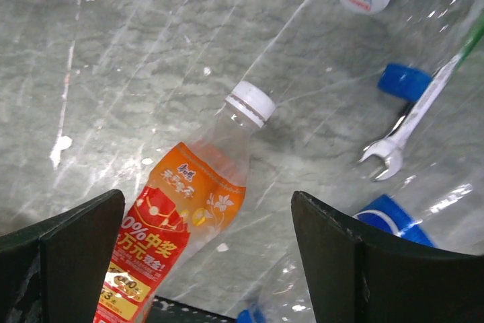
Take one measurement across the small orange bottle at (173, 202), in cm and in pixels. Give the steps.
True size ≈ 4.9 cm
Opposite edges: (148, 180), (213, 238)
Size in pixels = √((213 - 148)² + (238 - 180)²) = 87 px
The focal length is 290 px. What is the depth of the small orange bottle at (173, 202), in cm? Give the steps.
Distance = focal length × true size / size in pixels = 290 × 4.9 / 87 = 16.3 cm
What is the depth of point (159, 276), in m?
0.146
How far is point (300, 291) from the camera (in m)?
0.278
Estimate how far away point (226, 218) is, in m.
0.173
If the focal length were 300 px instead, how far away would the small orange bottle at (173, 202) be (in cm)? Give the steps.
Distance = focal length × true size / size in pixels = 300 × 4.9 / 87 = 16.9 cm
